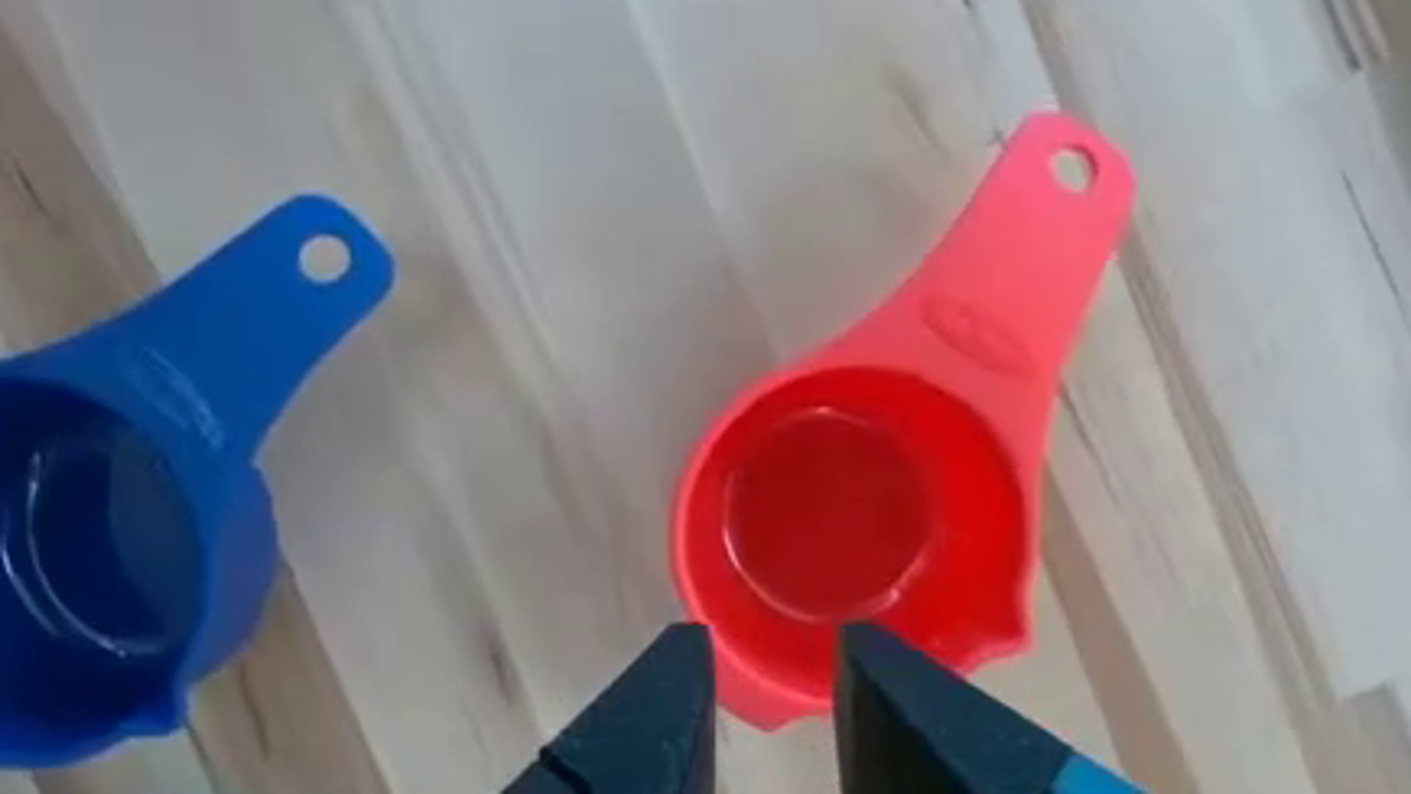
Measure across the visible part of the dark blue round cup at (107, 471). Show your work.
Physical span ≈ 7.3 cm
Edges: (49, 350), (205, 673)
Span in pixels = √((205 - 49)² + (673 - 350)²) = 359 px
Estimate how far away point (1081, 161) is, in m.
0.230
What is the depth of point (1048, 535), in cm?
26.5
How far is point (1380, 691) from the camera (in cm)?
26.6
